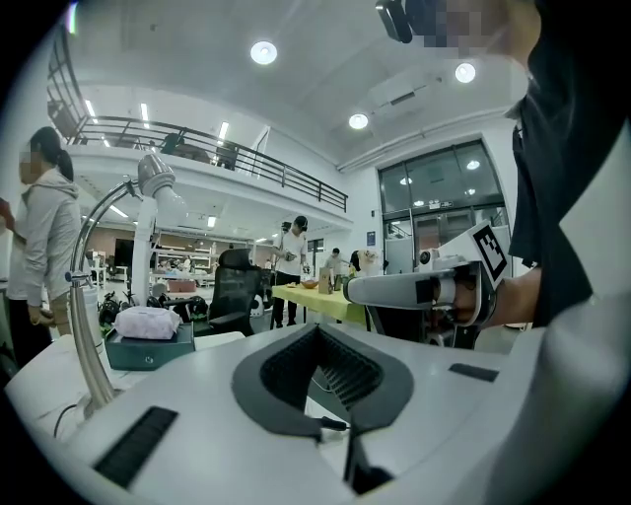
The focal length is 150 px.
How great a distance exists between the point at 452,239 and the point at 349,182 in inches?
153.11

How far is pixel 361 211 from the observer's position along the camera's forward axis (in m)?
4.894

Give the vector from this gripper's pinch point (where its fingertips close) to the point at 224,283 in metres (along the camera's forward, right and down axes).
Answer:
(1.012, -0.763, 0.217)

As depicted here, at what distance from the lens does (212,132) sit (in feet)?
12.448

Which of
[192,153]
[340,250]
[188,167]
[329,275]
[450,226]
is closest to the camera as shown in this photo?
[329,275]

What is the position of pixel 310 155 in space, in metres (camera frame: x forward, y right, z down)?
(4.371, -0.153, -3.129)

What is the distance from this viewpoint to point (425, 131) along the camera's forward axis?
9.557 feet

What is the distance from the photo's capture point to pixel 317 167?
456.3cm

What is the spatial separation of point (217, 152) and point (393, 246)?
17.215ft

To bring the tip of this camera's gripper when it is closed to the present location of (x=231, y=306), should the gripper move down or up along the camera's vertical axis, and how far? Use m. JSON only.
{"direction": "down", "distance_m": 0.389}

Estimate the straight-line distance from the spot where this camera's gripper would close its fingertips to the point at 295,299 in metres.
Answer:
1.497

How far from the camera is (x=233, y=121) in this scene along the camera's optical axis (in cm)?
357.6

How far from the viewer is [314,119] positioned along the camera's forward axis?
13.069 ft

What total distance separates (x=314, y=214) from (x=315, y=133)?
296.4cm

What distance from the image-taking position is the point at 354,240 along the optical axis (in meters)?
5.031

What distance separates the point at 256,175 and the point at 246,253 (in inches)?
119.10

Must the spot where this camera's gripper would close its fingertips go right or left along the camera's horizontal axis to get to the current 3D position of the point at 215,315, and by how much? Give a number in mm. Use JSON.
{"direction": "left", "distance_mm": 828}

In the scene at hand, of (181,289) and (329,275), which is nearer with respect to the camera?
(329,275)

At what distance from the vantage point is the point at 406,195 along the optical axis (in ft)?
13.206

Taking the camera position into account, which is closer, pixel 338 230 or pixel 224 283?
pixel 224 283

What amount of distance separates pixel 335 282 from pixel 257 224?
3968 mm

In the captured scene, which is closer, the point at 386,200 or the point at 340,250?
the point at 386,200

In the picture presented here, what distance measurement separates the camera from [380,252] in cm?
430.9

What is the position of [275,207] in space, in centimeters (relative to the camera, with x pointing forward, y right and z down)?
(336.7, -92.0, -102.8)

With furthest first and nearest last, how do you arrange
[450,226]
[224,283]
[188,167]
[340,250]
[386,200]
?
[340,250], [386,200], [450,226], [188,167], [224,283]

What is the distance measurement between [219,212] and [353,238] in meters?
4.307

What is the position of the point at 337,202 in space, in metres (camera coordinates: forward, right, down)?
(5.031, 0.798, -1.699)
